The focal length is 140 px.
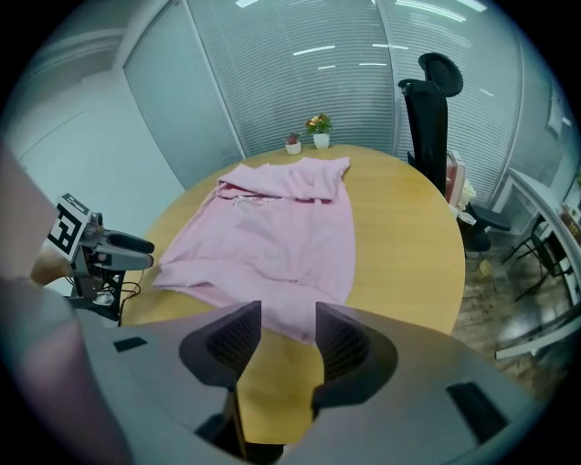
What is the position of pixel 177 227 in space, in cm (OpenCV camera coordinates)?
(-34.1, -1.5, 34.7)

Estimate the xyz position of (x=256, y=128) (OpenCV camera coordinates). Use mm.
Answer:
(-247, -763, 855)

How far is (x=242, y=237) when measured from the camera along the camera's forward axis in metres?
0.229

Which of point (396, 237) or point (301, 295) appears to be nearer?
point (301, 295)

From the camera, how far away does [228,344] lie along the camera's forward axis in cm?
6.4

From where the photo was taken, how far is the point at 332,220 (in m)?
0.210

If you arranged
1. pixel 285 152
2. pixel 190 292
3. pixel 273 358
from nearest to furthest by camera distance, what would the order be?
pixel 273 358 → pixel 190 292 → pixel 285 152

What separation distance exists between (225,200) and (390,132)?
39.91 inches

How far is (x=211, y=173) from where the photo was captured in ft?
3.997

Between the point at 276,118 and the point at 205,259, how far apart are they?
1002 mm

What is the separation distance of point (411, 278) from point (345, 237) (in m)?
0.100

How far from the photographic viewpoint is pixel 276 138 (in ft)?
2.905

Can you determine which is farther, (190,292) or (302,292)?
(190,292)

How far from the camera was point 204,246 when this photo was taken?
23.6 centimetres

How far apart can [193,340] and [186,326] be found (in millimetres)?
14

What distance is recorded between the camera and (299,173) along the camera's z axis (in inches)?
11.56

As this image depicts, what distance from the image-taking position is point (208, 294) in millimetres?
164

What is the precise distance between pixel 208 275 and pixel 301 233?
0.493 ft

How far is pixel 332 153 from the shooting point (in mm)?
486

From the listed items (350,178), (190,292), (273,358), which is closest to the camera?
(273,358)

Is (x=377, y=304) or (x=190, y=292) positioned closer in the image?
(x=377, y=304)

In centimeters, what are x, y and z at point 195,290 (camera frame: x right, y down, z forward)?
(-14.1, 8.6, 17.2)

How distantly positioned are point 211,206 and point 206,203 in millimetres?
24
